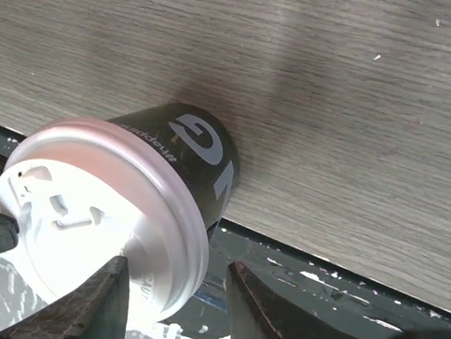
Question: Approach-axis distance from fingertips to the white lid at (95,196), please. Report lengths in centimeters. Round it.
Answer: Estimated 1 centimeter.

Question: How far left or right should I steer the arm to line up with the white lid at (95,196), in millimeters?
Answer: Something like 26 millimeters left.

